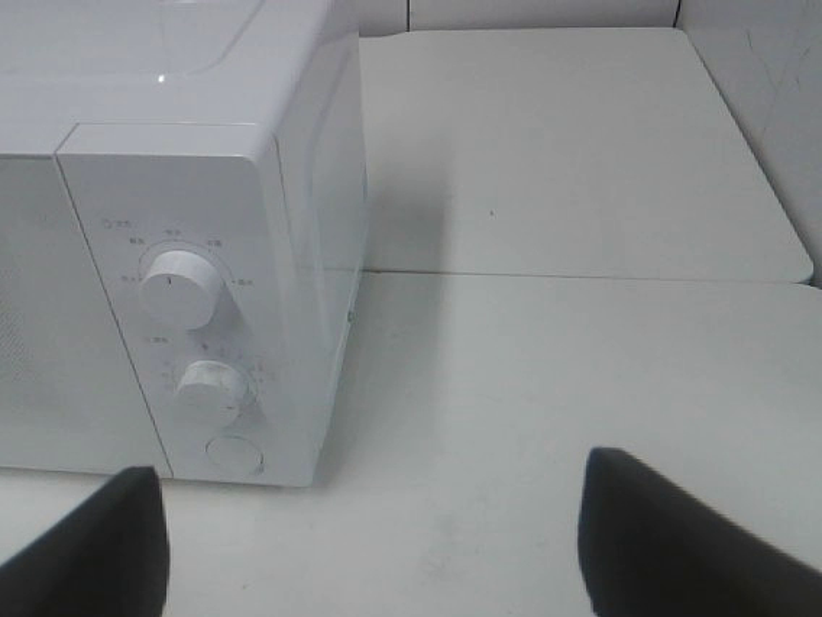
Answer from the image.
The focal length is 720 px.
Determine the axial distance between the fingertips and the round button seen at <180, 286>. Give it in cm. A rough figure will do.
Approximately 18 centimeters.

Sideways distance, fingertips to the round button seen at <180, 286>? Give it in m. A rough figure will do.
I'd say 0.07 meters to the left.

